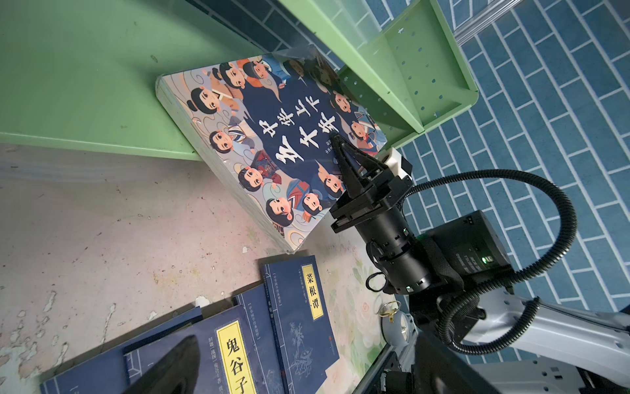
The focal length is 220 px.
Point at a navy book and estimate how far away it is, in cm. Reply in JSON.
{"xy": [300, 323], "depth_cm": 37.8}
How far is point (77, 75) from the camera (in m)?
0.16
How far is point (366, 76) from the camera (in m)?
0.19
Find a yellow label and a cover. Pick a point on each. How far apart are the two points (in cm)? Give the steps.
Yellow label: pixel (228, 334), depth ≈ 28.2 cm
Cover: pixel (230, 372), depth ≈ 26.8 cm
Offset in the image plane ≈ 3.7 cm
Depth offset = 28.2 − 26.8 = 1.4 cm
Straight-line distance = √(offset in the image plane² + depth offset²) = √(3.7² + 1.4²) = 4.0 cm
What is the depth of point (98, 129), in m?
0.16
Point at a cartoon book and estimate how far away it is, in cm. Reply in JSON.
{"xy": [259, 111], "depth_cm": 22.3}
